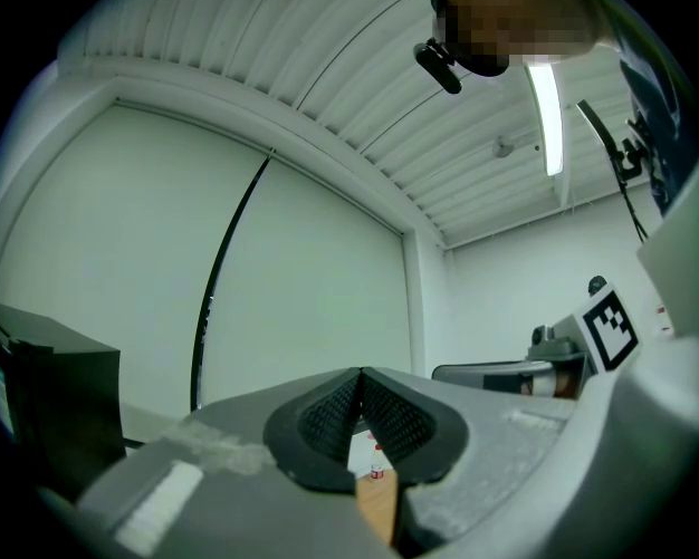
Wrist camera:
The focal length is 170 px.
**Question:** Give me the range from the camera to the surface at 446,339. In metres, please.
**Answer:** That's 1.82 metres.

**Question:** Give me the range from the camera to the surface at 371,297. In metres, please.
**Answer:** That's 1.48 metres.

**Question:** Give me the range from the camera to the surface at 409,145. In metres, please.
**Answer:** That's 1.33 metres.

**Question:** Give me the range from the camera to the surface at 439,230. In metres, please.
**Answer:** That's 2.43 metres.

**Question:** Give me the range from the camera to the surface at 413,191. In metres, please.
**Answer:** That's 1.86 metres.

**Question:** Give me the range from the camera to the surface at 450,164. In metres, please.
**Answer:** That's 1.46 metres.

**Question:** Tell me the distance from the viewpoint to the surface at 241,243. In metres, please.
**Answer:** That's 0.93 metres.

**Question:** What distance is there between the surface at 446,339 and the surface at 450,164 (metres)?
**Answer:** Approximately 2.05 metres.

